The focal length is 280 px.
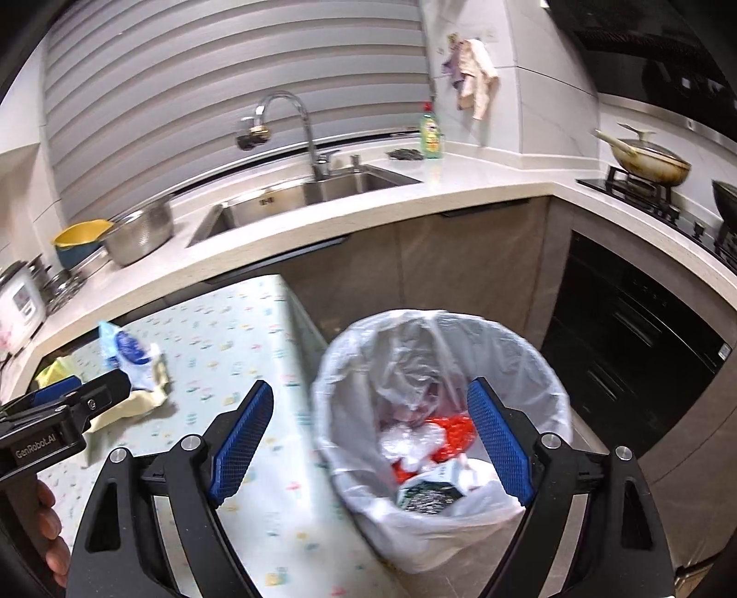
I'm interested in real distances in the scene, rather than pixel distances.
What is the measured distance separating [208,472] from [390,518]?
15.8 cm

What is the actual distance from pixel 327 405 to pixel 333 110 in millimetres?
1057

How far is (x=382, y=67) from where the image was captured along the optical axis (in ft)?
2.710

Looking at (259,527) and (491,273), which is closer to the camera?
(259,527)

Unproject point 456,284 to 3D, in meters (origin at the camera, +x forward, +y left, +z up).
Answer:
(0.726, -0.225, 0.063)

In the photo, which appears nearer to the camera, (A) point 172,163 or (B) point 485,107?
(B) point 485,107

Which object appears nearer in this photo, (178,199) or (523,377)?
(523,377)

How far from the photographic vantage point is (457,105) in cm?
78.2

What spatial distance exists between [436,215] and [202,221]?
2.086 ft

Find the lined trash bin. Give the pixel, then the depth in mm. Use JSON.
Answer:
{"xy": [544, 368], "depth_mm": 258}

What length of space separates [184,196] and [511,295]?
3.948ft

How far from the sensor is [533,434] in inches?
2.96

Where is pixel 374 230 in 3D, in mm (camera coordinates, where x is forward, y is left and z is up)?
(559, -8, 157)

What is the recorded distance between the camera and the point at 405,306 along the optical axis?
2.307 feet

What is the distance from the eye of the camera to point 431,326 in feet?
1.105

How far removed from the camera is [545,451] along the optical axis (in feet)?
0.211

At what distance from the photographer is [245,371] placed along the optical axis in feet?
1.017

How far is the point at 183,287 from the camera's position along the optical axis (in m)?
0.463
